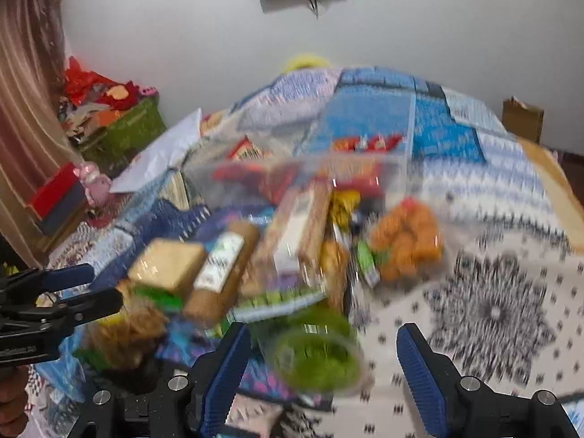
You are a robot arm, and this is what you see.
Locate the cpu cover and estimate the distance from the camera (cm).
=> Can't see any cpu cover
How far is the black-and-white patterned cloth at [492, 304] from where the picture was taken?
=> ~16.7 cm
